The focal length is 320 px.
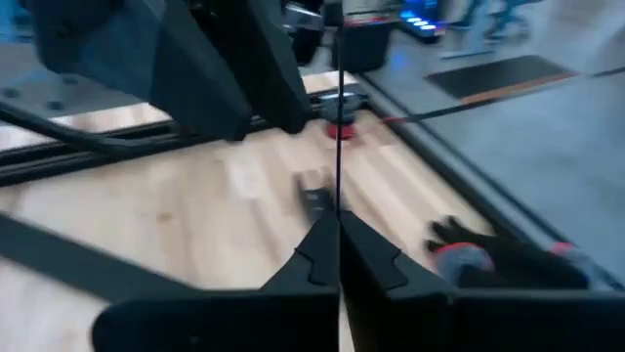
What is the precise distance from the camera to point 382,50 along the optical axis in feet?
8.636

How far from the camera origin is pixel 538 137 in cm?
210.5

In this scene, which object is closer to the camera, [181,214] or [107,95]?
[181,214]

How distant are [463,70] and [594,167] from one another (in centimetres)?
131.3

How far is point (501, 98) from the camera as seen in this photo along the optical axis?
2478 mm

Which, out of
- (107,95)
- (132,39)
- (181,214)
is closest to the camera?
(132,39)

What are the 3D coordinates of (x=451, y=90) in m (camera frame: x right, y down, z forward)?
(1.131, -0.670, 2.532)

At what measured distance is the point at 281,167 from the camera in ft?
1.770

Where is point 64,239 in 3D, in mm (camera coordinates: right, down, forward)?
(-328, 87, 415)

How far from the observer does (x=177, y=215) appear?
0.455 m

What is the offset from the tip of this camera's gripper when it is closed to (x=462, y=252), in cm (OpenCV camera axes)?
(17.7, 8.0, 28.0)

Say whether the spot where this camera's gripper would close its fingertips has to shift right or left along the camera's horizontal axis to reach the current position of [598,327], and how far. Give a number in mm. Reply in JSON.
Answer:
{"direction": "right", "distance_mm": 22}

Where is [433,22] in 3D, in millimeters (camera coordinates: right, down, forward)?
(1253, -1550, 3226)

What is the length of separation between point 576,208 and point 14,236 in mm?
2181

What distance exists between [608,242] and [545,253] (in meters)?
1.633

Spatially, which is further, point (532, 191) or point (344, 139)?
point (532, 191)

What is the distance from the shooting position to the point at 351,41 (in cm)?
244.1

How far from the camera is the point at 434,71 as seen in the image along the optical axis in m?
2.761

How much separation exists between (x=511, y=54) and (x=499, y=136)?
1.593 meters

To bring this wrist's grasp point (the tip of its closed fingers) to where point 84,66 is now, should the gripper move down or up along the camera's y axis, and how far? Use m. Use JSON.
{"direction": "up", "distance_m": 0.055}

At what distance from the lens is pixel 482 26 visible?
10.027ft

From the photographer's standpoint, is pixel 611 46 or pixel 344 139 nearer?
pixel 344 139

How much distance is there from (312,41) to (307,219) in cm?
28.8

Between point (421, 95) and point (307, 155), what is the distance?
2144 mm

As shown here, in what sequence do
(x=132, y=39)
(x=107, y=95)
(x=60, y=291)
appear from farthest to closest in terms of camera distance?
1. (x=107, y=95)
2. (x=60, y=291)
3. (x=132, y=39)

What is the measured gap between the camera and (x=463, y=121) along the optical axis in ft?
7.230

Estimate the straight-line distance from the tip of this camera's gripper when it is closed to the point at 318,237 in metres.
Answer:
0.028
